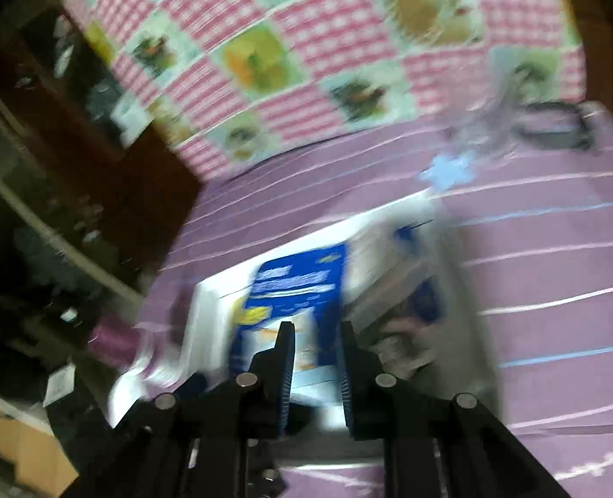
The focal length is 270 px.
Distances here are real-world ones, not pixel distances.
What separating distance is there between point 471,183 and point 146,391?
503mm

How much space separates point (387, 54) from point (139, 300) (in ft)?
7.300

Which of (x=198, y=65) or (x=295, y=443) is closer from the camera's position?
(x=295, y=443)

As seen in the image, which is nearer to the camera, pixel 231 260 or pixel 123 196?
pixel 231 260

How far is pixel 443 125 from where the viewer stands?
1.014 feet

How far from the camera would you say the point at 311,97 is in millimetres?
361

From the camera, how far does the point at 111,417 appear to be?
0.983ft

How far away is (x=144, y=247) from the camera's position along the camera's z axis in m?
1.084

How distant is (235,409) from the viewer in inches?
2.44

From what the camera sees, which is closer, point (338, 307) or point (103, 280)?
point (338, 307)

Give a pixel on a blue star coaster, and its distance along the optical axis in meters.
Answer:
[447,174], 0.257 meters

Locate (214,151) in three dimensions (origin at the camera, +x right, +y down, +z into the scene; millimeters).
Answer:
(-190, -203, 503)

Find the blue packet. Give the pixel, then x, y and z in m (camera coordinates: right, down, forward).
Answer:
(299, 289), at (-0.006, 0.031, 0.201)

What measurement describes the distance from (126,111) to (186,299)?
0.526 metres

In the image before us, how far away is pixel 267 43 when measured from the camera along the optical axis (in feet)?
0.921

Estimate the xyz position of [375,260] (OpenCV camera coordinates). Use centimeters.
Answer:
(5.0, 0.8, 19.0)

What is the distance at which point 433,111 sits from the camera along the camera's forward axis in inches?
13.11

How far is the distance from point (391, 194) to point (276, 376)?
250 mm

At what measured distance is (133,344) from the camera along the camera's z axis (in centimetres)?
23.9
